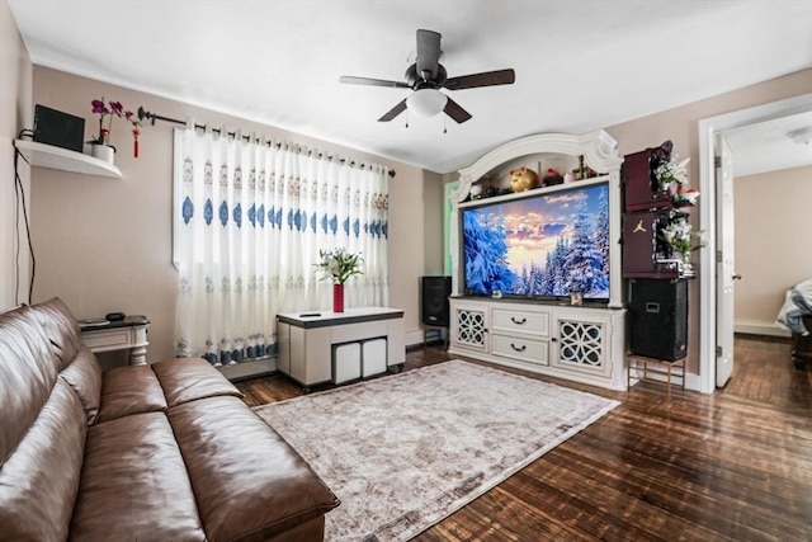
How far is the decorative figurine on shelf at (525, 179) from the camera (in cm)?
404.7
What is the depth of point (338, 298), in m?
3.641
